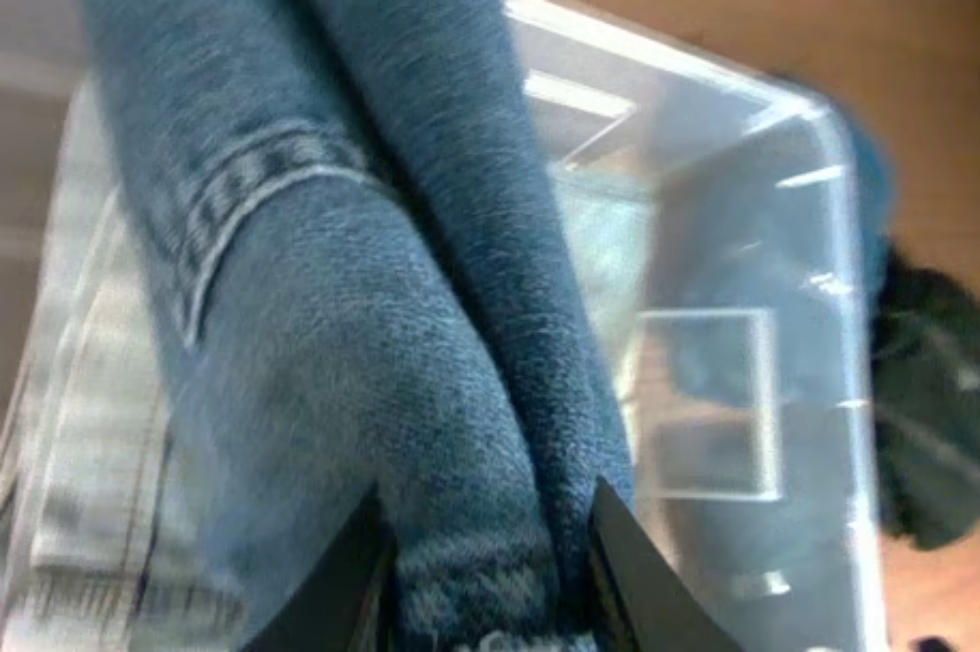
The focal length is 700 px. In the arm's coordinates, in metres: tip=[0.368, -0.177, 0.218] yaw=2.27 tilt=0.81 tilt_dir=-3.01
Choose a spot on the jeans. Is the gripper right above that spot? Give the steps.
Jeans: at (380, 359)
Going straight down, the gripper lands at: (493, 514)
Gap right in the image ≈ -0.017 m
Gap up in the image ≈ 0.020 m
Image right, in the arm's axes = (cos(yaw), sin(yaw)) = (cos(2.27), sin(2.27)) = (-0.644, 0.765)
Image up, in the arm's axes = (-sin(yaw), cos(yaw)) = (-0.765, -0.644)
Move = gap right * image right + gap up * image up = -0.017 * (-0.644, 0.765) + 0.020 * (-0.765, -0.644) = (-0.004, -0.026) m
Target = tip + move = (0.368, -0.177) + (-0.004, -0.026) = (0.364, -0.203) m
Distance to move = sqrt((-0.004)^2 + (-0.026)^2) = 0.026 m
Lined up (within 0.02 m)? 0.026 >= 0.02, so no
